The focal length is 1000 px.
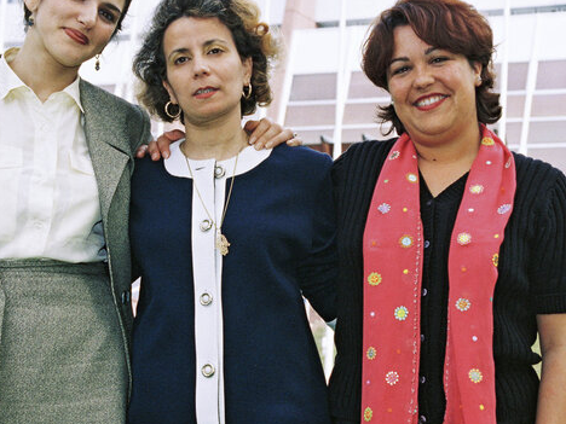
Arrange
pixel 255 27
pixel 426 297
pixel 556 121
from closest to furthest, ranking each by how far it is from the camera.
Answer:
1. pixel 426 297
2. pixel 255 27
3. pixel 556 121

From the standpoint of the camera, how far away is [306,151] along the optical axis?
3517mm

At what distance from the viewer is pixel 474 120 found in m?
3.19

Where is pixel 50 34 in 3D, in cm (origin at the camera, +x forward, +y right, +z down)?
(339, -80, -61)

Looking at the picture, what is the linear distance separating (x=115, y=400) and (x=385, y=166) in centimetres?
116

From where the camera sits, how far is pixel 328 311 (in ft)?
11.1

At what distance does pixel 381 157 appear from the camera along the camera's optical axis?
3327 millimetres

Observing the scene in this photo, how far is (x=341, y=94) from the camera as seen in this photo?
18368mm

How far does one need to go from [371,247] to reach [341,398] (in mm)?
489

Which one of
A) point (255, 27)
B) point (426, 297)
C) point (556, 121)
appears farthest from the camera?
point (556, 121)

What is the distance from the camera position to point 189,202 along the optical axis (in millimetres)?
3372

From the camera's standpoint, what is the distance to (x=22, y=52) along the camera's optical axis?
11.4ft

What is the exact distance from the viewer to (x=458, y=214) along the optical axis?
3.00 meters

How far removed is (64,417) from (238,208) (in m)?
0.88

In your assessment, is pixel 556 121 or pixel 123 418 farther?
pixel 556 121

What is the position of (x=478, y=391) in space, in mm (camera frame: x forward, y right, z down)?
(2860, 552, 511)

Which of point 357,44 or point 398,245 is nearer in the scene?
point 398,245

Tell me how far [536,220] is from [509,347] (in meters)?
0.38

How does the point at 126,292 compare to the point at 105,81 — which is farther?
the point at 105,81

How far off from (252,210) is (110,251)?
49 centimetres

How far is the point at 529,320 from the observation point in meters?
2.99

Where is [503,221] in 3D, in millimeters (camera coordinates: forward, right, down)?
(2950, 642, 28)

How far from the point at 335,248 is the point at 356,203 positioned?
0.18m
